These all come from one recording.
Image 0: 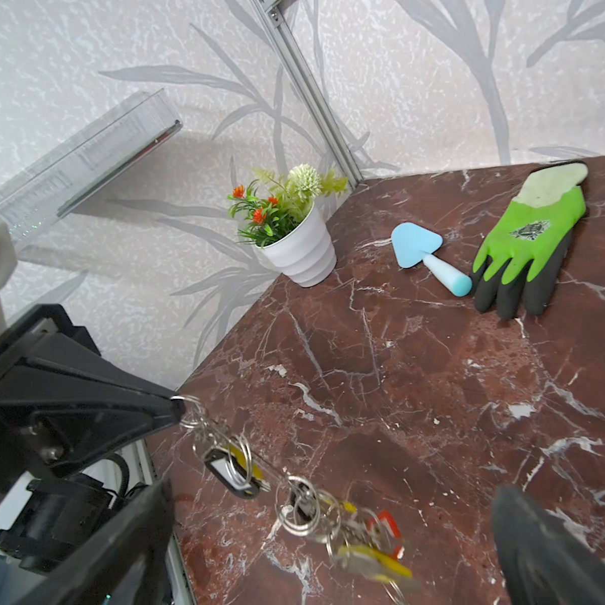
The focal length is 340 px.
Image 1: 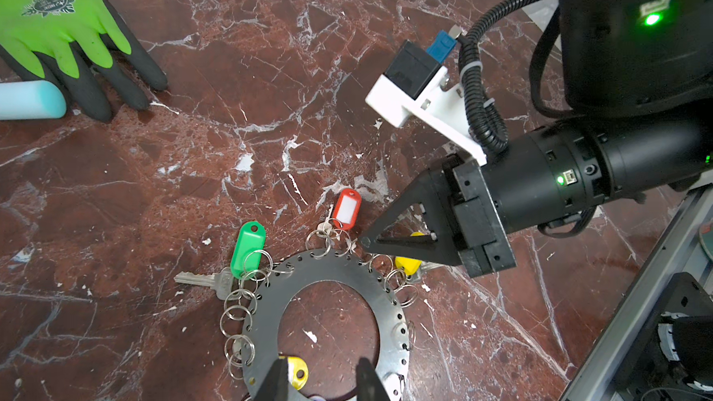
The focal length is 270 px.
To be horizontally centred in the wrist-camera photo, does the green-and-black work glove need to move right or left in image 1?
right

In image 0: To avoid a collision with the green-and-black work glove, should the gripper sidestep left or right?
left

